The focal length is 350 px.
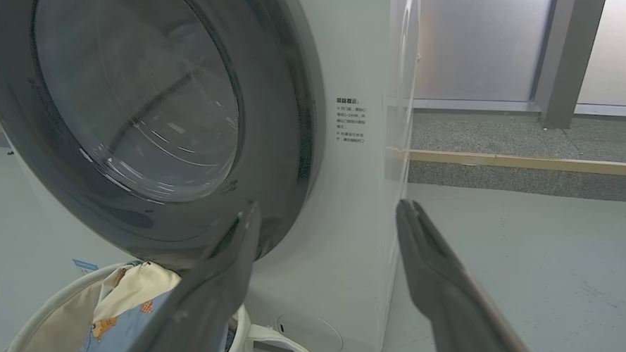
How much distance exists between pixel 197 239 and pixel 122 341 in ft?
0.508

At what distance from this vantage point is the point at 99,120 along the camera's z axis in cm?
50.5

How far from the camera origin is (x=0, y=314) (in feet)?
2.487

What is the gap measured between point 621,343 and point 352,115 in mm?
675

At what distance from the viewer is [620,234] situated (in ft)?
2.706

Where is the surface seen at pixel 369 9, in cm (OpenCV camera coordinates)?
(4.9, -14.6, 29.4)

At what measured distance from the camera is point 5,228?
106.6 cm

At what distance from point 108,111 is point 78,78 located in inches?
2.23

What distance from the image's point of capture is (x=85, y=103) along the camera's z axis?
0.493m

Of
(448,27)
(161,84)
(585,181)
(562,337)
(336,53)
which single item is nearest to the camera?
(336,53)

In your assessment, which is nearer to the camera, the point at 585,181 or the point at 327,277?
the point at 327,277

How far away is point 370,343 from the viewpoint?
1.694 ft

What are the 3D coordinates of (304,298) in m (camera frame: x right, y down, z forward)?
(-0.013, 0.178, 0.510)

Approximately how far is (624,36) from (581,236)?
677 millimetres

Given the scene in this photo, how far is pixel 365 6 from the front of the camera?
294 mm

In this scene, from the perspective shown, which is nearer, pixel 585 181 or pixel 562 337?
pixel 562 337

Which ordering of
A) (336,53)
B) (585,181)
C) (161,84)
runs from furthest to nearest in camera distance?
(585,181), (161,84), (336,53)

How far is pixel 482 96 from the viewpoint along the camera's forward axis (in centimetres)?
122.8

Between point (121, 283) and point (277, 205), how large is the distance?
28.0 centimetres

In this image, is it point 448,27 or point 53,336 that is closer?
point 53,336

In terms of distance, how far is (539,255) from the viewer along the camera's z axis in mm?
794

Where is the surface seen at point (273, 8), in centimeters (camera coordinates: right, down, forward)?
(-3.3, -13.7, 27.7)

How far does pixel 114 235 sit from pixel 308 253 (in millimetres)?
295
